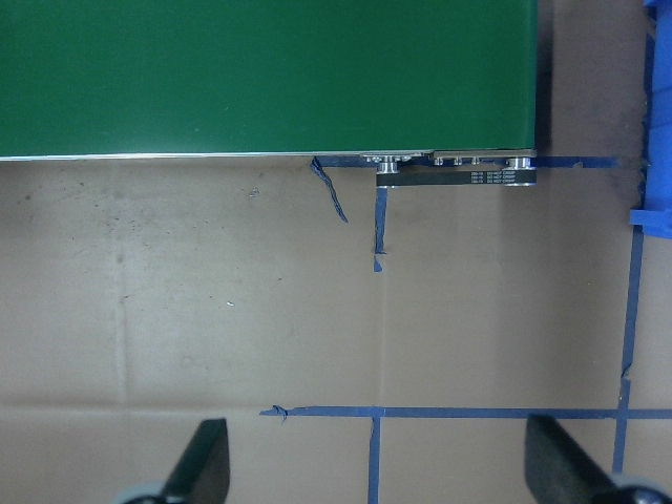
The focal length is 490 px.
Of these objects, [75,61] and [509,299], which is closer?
[75,61]

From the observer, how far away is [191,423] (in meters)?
0.478

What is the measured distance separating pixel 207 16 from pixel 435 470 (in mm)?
452

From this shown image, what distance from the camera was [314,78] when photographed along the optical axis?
370 millimetres

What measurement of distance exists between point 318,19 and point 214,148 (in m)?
0.124

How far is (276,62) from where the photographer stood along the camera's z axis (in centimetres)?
36.9

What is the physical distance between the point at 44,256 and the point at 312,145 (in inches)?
11.22

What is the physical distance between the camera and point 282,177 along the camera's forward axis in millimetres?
448

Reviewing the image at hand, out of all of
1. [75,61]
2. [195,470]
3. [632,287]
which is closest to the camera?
[195,470]

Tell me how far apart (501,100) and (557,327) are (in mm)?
223

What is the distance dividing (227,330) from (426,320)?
0.190 m

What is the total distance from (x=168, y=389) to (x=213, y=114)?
26.8cm

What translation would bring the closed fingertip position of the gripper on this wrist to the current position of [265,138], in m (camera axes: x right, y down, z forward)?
(-0.068, -0.145, 0.214)

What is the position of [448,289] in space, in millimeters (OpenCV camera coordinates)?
(104, 35, 458)

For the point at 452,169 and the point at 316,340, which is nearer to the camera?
the point at 452,169

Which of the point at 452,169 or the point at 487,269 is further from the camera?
the point at 487,269

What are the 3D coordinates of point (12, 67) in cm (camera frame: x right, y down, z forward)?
(-25.2, -14.3, 37.4)

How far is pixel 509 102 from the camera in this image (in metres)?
0.370

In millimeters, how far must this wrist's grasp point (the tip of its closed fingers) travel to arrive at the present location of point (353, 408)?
327

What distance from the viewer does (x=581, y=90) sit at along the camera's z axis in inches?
17.12

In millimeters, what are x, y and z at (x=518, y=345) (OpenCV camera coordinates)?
(171, 89, 464)

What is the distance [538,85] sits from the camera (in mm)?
435

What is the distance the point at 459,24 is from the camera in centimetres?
36.5

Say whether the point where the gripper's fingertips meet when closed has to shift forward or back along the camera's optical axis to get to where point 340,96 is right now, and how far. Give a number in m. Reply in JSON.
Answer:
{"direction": "forward", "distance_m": 0.211}

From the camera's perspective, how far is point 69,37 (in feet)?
1.214

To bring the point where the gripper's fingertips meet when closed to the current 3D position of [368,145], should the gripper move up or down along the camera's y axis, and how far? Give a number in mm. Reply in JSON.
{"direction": "up", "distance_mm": 139}

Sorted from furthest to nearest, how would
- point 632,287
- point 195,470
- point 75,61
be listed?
point 632,287 → point 75,61 → point 195,470
